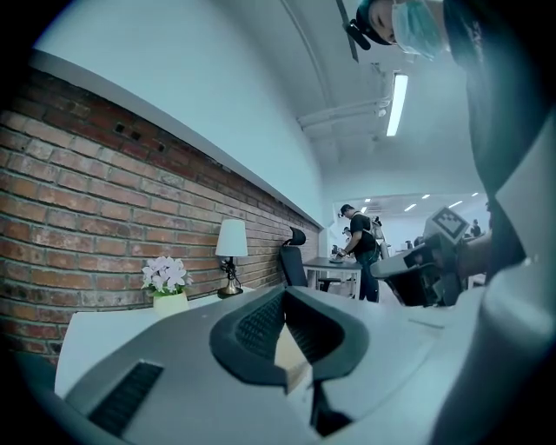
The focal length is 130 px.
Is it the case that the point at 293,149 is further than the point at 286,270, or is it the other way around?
the point at 293,149

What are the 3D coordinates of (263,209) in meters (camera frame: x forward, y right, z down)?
(1.054, -0.133, -0.110)

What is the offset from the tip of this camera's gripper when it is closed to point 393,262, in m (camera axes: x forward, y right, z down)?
(0.061, 0.178, 0.013)

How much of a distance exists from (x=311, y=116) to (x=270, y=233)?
178.6 cm

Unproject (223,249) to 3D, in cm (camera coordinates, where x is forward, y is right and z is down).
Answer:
(56.5, -25.6, 12.4)

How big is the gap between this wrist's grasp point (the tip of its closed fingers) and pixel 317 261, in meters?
2.04

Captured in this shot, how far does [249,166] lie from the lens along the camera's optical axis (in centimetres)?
70.8

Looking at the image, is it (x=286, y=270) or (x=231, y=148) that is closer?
(x=231, y=148)

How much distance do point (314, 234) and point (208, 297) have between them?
86.91 inches

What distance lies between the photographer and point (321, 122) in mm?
1654

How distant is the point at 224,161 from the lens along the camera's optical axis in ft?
2.04

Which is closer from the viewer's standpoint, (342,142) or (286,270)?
(286,270)

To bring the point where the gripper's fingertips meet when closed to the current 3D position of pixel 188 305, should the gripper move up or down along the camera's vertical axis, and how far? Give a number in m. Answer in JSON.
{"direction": "down", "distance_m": 0.262}

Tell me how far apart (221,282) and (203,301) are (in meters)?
0.16

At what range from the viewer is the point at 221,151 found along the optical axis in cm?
54.4

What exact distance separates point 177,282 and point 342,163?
3.40m

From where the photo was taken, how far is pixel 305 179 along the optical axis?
5.560 ft

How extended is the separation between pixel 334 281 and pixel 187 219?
4.738 ft

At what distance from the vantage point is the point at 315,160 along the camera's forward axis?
8.287 ft

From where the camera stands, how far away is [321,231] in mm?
2923

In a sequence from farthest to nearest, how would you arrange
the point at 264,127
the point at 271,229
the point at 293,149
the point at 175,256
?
the point at 293,149 → the point at 271,229 → the point at 264,127 → the point at 175,256

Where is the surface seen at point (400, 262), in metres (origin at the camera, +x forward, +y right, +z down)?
(0.164, 0.193, 0.064)

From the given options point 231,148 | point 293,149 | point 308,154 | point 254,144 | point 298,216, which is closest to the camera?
point 231,148

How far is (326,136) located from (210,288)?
9.184ft

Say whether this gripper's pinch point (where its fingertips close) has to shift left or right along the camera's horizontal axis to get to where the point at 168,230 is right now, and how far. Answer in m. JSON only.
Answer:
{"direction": "left", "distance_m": 0.459}

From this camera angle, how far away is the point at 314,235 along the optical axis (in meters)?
2.49

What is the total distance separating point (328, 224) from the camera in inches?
112.40
